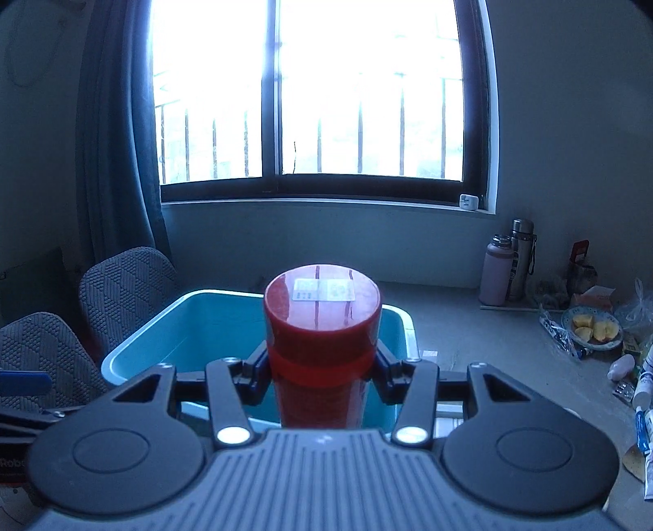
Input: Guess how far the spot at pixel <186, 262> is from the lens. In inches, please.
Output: 42.8in
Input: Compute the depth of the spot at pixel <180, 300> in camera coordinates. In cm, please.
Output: 39.8cm
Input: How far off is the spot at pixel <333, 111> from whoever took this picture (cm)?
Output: 96.5cm
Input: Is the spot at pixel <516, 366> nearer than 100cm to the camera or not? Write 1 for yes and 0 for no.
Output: 1
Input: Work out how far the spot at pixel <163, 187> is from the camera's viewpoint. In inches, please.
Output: 44.6in
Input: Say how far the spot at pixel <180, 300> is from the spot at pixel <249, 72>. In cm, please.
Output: 99.2cm
